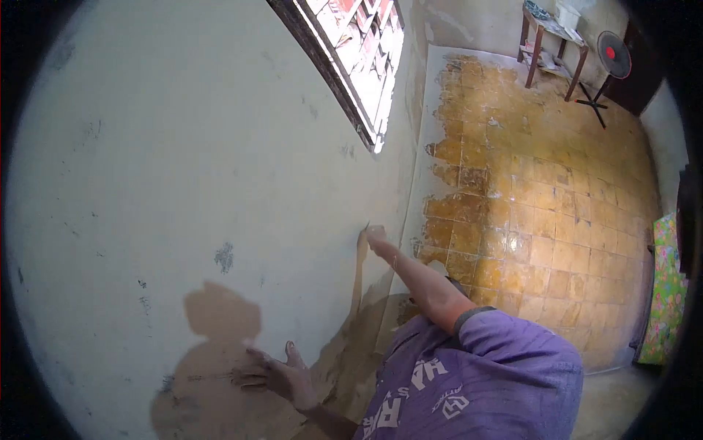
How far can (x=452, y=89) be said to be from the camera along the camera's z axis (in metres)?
1.51

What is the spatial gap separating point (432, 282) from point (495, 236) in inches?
44.95

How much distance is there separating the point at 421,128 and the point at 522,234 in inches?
41.94

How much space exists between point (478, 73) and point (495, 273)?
1.67m

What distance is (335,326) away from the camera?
646 mm

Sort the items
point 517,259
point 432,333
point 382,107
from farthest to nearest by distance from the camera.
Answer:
1. point 517,259
2. point 382,107
3. point 432,333

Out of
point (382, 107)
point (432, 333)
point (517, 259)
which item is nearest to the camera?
point (432, 333)

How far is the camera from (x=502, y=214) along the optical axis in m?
1.25

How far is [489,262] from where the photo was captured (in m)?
1.24

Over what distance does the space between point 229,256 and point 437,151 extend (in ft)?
5.13

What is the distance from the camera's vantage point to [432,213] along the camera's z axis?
4.720 ft

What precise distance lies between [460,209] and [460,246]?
0.24m

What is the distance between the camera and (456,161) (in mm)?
1446

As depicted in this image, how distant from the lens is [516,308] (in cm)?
112.1

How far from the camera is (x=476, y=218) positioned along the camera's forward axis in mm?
1315

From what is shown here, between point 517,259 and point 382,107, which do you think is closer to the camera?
point 382,107

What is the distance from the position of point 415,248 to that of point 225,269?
132.4 centimetres

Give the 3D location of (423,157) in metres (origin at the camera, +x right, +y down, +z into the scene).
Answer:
(0.518, -0.457, 1.518)

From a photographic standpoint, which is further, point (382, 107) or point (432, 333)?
point (382, 107)

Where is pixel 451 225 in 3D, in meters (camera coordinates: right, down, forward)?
(0.657, 0.028, 1.379)

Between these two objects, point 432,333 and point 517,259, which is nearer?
point 432,333

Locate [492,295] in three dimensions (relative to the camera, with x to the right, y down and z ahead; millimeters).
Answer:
(916, 483, 1203)

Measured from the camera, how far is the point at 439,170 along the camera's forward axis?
1.46 m
